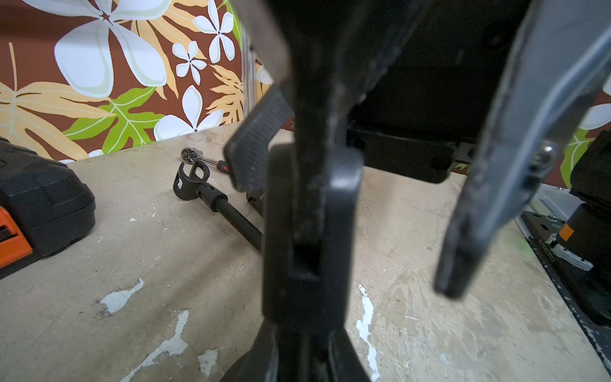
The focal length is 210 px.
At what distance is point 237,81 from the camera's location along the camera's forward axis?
0.716 meters

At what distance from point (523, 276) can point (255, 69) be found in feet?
2.612

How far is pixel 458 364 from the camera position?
168 mm

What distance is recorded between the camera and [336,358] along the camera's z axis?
0.063 m

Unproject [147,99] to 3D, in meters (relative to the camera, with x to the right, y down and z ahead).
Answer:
(-0.359, -0.190, 0.491)

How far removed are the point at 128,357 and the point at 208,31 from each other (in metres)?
0.676

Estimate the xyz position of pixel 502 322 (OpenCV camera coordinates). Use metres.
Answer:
(0.186, 0.118, 0.200)

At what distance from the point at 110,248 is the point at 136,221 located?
1.66 inches

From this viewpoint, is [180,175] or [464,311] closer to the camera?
[464,311]

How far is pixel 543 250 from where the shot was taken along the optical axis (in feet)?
0.925

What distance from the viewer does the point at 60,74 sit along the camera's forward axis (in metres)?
0.363

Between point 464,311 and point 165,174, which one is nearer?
point 464,311

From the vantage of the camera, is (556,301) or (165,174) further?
(165,174)

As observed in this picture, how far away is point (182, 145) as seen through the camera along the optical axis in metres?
0.466

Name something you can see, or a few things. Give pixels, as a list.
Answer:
- ring clip (231, 214)
- small ratchet (195, 155)
- short black post (340, 255)

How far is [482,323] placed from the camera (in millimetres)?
197

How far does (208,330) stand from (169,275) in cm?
7.0

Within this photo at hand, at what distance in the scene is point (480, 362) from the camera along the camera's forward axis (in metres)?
0.170
